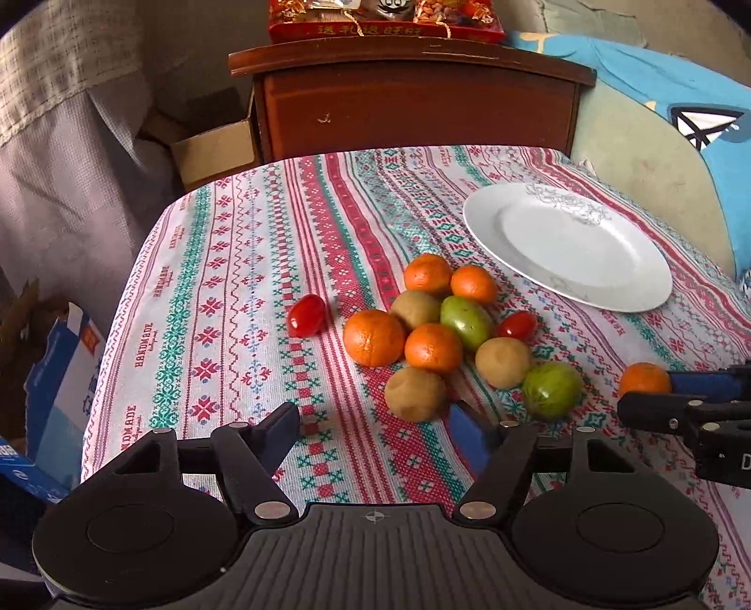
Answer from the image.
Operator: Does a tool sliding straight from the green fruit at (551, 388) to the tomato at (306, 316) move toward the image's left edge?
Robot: yes
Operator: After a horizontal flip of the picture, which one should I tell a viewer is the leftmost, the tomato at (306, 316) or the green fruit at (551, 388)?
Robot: the green fruit
